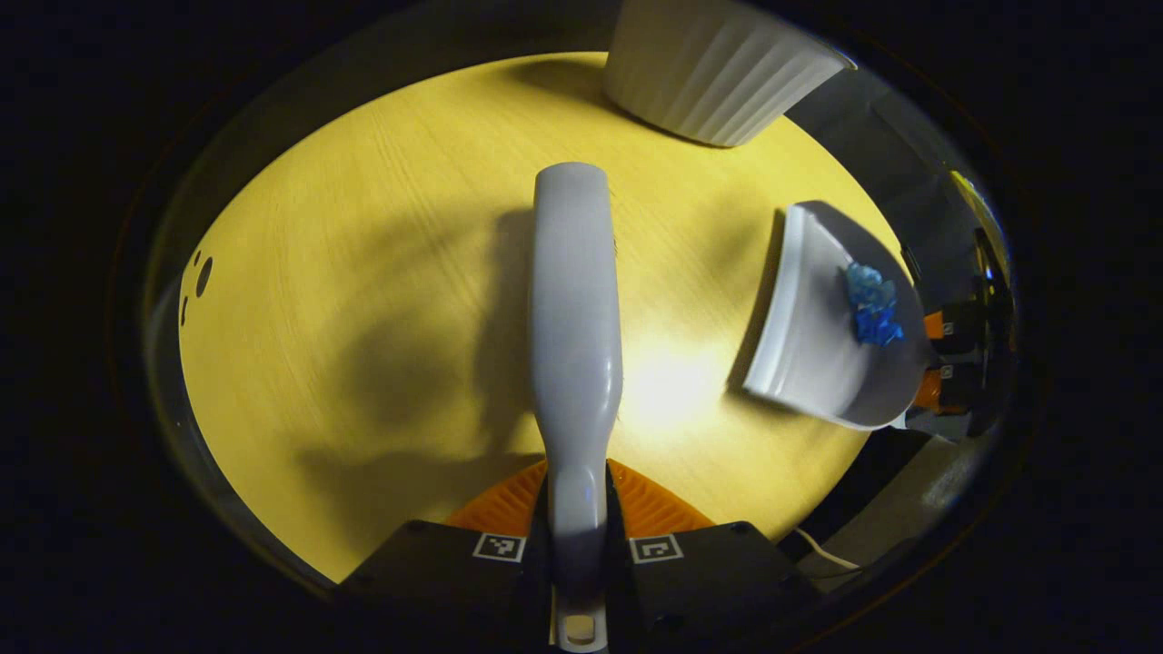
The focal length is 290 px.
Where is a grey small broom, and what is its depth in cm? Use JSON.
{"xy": [574, 309], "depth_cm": 9.8}
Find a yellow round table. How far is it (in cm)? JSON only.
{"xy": [363, 300], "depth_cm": 12.8}
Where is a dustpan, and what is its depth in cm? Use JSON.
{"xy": [813, 336], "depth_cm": 17.4}
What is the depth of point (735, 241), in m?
0.172
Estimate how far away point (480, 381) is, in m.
0.135
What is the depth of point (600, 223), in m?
0.105
